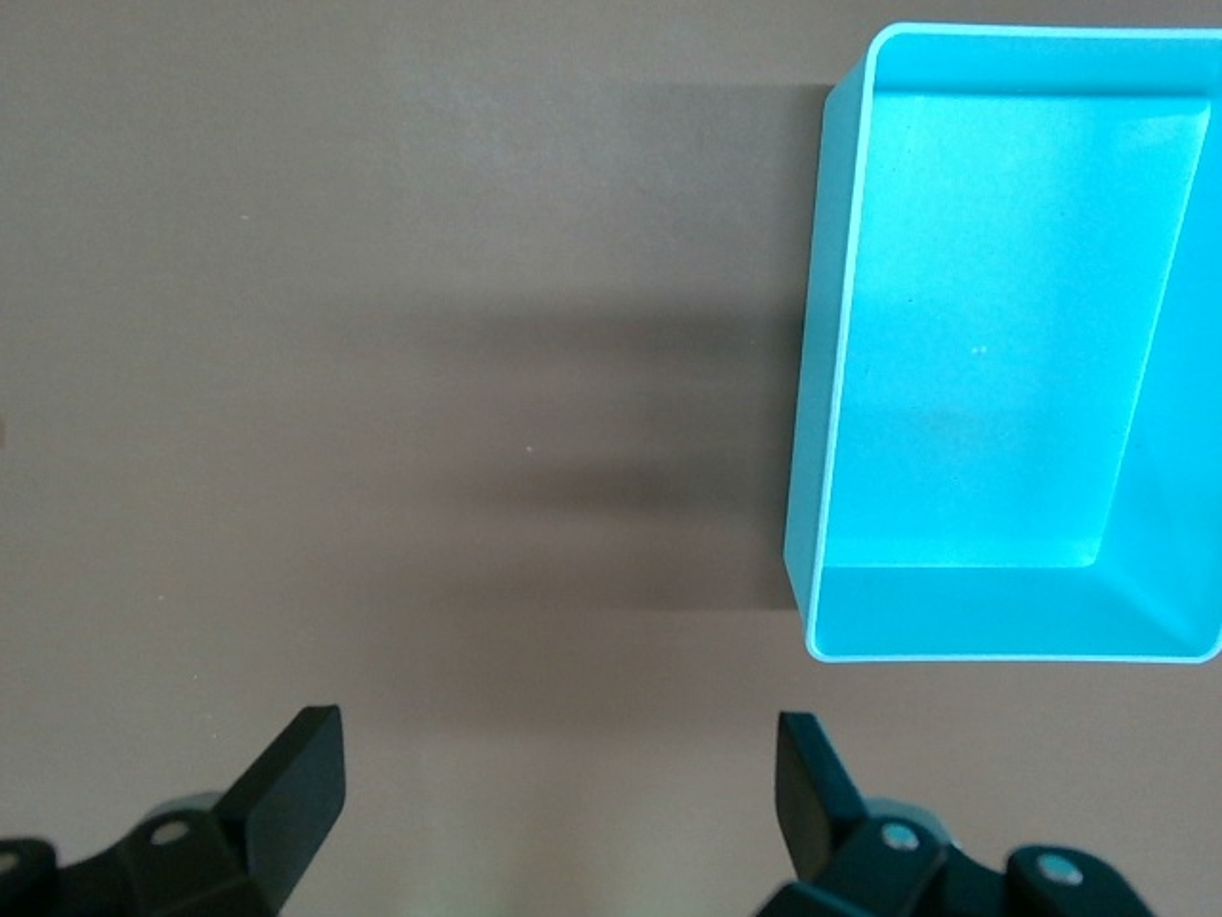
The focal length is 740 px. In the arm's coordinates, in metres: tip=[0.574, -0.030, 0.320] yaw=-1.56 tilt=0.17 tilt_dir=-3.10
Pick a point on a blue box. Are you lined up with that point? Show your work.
Blue box: at (1007, 482)
Spot straight below the gripper: (590, 409)
Error right in the image ≈ 0.279 m
Error up in the image ≈ -0.055 m
Image right, in the arm's axes = (cos(yaw), sin(yaw)) = (cos(-1.56), sin(-1.56)) = (0.011, -1.000)
Image up, in the arm's axes = (-sin(yaw), cos(yaw)) = (1.000, 0.011)
Move = error right × image right + error up × image up = 0.279 × (0.011, -1.000) + (-0.055) × (1.000, 0.011) = (-0.052, -0.280) m
Target = tip + move = (0.574, -0.030) + (-0.052, -0.280) = (0.522, -0.310) m
Length of the move = √((-0.052)² + (-0.280)²) = 0.285 m
Lined up (within 0.02 m)? 0.285 ≥ 0.02, so no
